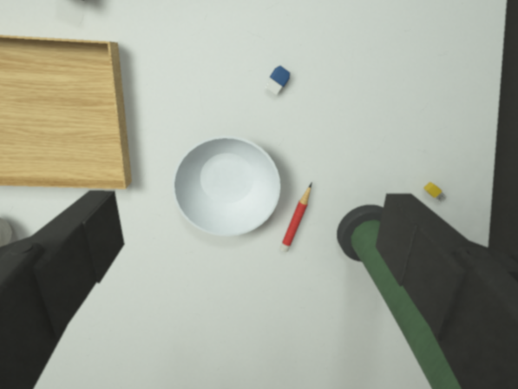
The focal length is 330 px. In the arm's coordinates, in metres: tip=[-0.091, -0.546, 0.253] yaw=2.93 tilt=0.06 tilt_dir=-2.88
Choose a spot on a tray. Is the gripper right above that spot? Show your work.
Tray: at (31, 112)
Spot straight below the gripper: (238, 104)
Offset right in the image ≈ -0.255 m
Offset up in the image ≈ -0.010 m
Image right, in the arm's axes = (cos(yaw), sin(yaw)) = (cos(2.93), sin(2.93)) = (-0.978, 0.210)
Image up, in the arm's axes = (-sin(yaw), cos(yaw)) = (-0.210, -0.978)
Move = offset right * image right + offset up * image up = -0.255 * (-0.978, 0.210) + (-0.010) * (-0.210, -0.978) = (0.251, -0.044) m
Target = tip + move = (-0.091, -0.546) + (0.251, -0.044) = (0.160, -0.590) m
Distance to move = sqrt(0.251^2 + (-0.044)^2) = 0.255 m
Lined up (within 0.02 m)? 0.255 >= 0.02, so no
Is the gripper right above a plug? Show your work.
Plug: at (278, 79)
Spot straight below the gripper: (238, 104)
Offset right in the image ≈ 0.048 m
Offset up in the image ≈ 0.031 m
Image right, in the arm's axes = (cos(yaw), sin(yaw)) = (cos(2.93), sin(2.93)) = (-0.978, 0.210)
Image up, in the arm's axes = (-sin(yaw), cos(yaw)) = (-0.210, -0.978)
Move = offset right * image right + offset up * image up = 0.048 * (-0.978, 0.210) + 0.031 * (-0.210, -0.978) = (-0.053, -0.020) m
Target = tip + move = (-0.091, -0.546) + (-0.053, -0.020) = (-0.144, -0.566) m
Distance to move = sqrt((-0.053)^2 + (-0.020)^2) = 0.057 m
Lined up (within 0.02 m)? 0.057 >= 0.02, so no
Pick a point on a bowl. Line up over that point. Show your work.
Bowl: at (226, 186)
Spot straight below the gripper: (238, 104)
Offset right in the image ≈ -0.018 m
Offset up in the image ≈ -0.109 m
Image right, in the arm's axes = (cos(yaw), sin(yaw)) = (cos(2.93), sin(2.93)) = (-0.978, 0.210)
Image up, in the arm's axes = (-sin(yaw), cos(yaw)) = (-0.210, -0.978)
Move = offset right * image right + offset up * image up = -0.018 * (-0.978, 0.210) + (-0.109) * (-0.210, -0.978) = (0.040, 0.103) m
Target = tip + move = (-0.091, -0.546) + (0.040, 0.103) = (-0.051, -0.443) m
Distance to move = sqrt(0.040^2 + 0.103^2) = 0.110 m
Already lined up (within 0.02 m)? 0.110 >= 0.02, so no
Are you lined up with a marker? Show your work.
Marker: at (295, 220)
Spot straight below the gripper: (238, 104)
Offset right in the image ≈ 0.080 m
Offset up in the image ≈ -0.160 m
Image right, in the arm's axes = (cos(yaw), sin(yaw)) = (cos(2.93), sin(2.93)) = (-0.978, 0.210)
Image up, in the arm's axes = (-sin(yaw), cos(yaw)) = (-0.210, -0.978)
Move = offset right * image right + offset up * image up = 0.080 * (-0.978, 0.210) + (-0.160) * (-0.210, -0.978) = (-0.045, 0.173) m
Target = tip + move = (-0.091, -0.546) + (-0.045, 0.173) = (-0.136, -0.373) m
Distance to move = sqrt((-0.045)^2 + 0.173^2) = 0.179 m
Lined up (within 0.02 m)? 0.179 >= 0.02, so no
